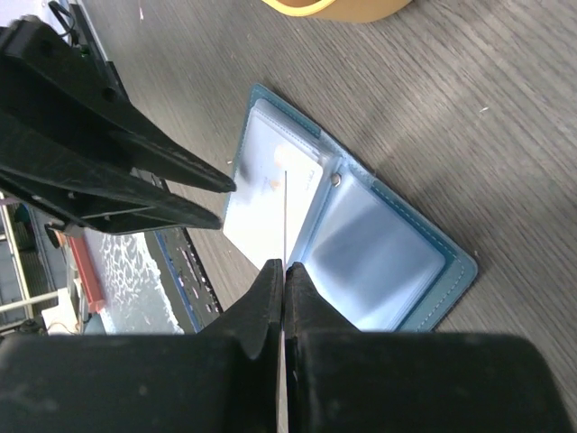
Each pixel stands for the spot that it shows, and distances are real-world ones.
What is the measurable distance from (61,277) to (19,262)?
371 millimetres

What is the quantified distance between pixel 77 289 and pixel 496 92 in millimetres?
1000

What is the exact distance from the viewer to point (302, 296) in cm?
10.3

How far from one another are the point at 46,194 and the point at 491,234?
210 millimetres

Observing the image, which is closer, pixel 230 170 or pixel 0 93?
pixel 0 93

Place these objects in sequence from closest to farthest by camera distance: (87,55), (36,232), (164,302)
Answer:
(164,302)
(87,55)
(36,232)

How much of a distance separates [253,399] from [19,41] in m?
0.198

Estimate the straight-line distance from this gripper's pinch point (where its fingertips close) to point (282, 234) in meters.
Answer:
0.075

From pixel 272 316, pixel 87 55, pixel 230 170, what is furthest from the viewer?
pixel 87 55

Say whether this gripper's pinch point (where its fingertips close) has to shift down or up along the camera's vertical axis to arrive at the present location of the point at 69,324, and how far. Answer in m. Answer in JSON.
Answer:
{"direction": "down", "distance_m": 0.255}

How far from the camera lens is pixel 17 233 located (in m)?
3.609

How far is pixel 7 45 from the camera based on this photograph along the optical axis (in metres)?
0.174

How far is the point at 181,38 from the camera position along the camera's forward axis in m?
0.305

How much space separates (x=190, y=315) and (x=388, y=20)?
1.095 feet

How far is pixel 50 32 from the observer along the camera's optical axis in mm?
181

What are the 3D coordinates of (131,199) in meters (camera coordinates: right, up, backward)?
(-0.081, 0.009, -0.200)

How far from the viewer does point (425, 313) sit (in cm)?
16.4

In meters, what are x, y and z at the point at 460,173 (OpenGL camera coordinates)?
(0.065, 0.016, -0.147)

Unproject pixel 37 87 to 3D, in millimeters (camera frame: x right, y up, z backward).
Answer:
(-120, 62, -186)

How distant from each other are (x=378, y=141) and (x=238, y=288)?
0.182 m

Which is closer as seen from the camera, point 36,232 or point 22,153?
point 22,153

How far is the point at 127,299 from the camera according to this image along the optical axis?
1.982ft

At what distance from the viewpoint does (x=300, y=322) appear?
0.085m

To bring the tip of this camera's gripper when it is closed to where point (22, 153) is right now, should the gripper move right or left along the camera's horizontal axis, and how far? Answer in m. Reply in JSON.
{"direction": "left", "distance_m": 0.114}

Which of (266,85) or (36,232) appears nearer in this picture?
(266,85)

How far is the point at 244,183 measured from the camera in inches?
9.26

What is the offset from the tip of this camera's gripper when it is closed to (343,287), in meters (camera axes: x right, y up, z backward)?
(0.030, -0.016, -0.048)
